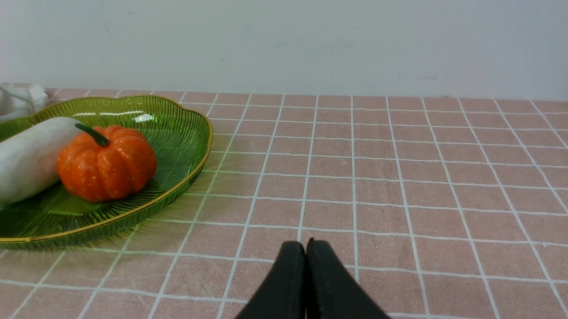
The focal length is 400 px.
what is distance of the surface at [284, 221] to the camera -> ~36.4 cm
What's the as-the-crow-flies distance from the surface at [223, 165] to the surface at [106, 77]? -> ~27.6 cm
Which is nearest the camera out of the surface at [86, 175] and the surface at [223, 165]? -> the surface at [86, 175]
